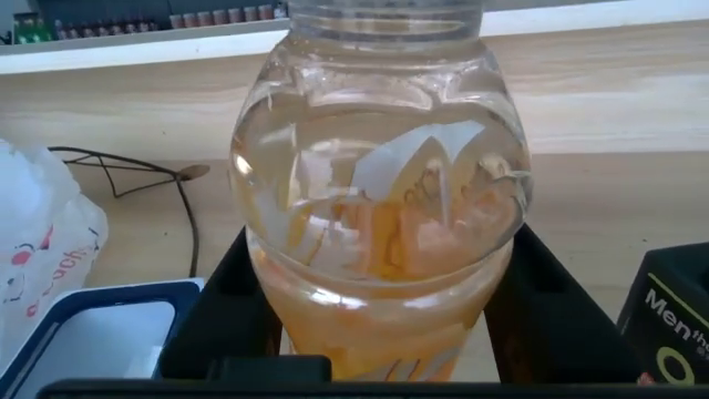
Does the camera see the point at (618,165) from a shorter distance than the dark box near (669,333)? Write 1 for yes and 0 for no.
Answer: 0
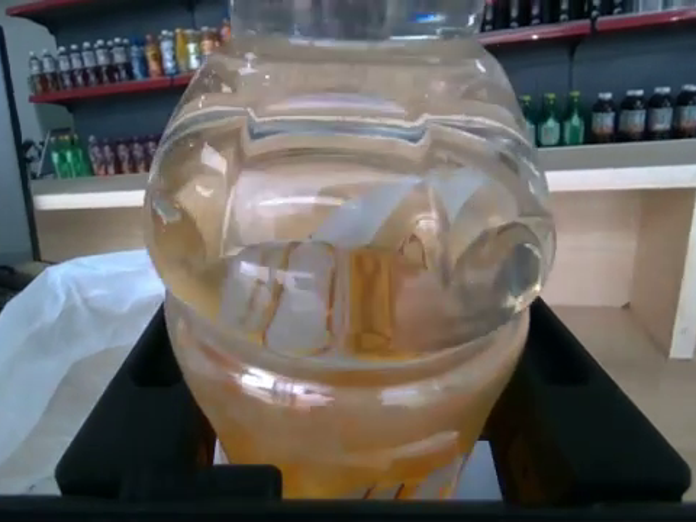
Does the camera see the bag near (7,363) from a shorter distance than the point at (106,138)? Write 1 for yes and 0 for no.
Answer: 1
